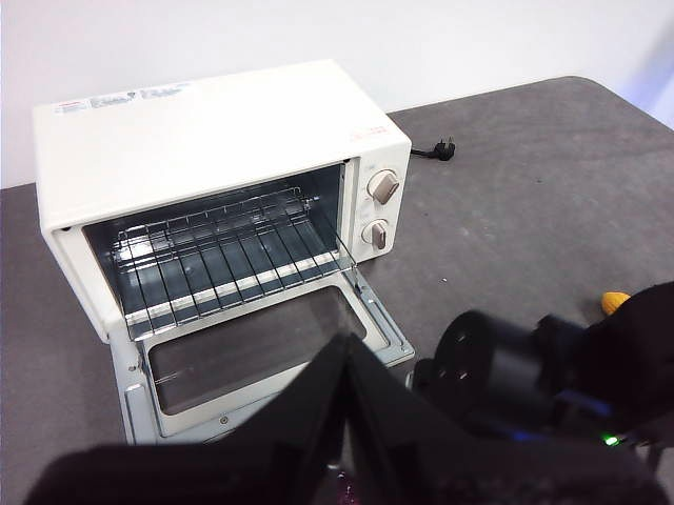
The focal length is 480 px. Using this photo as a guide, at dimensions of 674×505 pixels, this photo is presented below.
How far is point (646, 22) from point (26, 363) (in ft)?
4.39

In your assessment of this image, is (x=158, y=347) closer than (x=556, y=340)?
No

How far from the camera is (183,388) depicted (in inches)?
20.60

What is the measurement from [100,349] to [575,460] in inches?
23.25

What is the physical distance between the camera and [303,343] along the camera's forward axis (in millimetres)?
570

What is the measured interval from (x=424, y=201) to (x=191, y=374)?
435 mm

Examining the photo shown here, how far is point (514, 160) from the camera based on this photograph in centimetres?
85.1

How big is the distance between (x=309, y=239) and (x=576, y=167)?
0.52 meters

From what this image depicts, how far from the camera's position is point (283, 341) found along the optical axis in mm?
571

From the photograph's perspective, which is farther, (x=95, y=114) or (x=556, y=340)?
(x=95, y=114)

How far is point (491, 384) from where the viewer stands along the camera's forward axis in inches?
9.79

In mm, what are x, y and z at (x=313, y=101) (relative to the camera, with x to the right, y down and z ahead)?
(-37, -177, 556)

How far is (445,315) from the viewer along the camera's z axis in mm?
609

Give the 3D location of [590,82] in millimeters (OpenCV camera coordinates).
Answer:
(545, -381, 1068)

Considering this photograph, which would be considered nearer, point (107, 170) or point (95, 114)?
point (107, 170)

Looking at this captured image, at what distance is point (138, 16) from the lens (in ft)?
2.15

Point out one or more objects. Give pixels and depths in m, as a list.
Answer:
- oven [210,125]: 0.511 m

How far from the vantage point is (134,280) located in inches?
22.24
